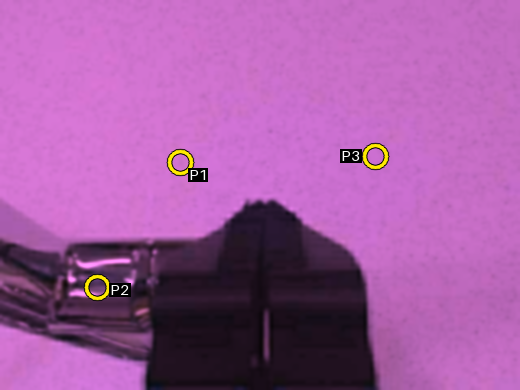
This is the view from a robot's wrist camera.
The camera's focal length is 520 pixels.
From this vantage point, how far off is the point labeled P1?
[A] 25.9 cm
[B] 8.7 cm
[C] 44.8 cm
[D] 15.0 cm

C

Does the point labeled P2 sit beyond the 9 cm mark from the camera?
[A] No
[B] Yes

B

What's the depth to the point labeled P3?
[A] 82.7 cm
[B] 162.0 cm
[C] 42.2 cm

C

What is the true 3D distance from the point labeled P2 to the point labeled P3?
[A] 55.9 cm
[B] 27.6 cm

B

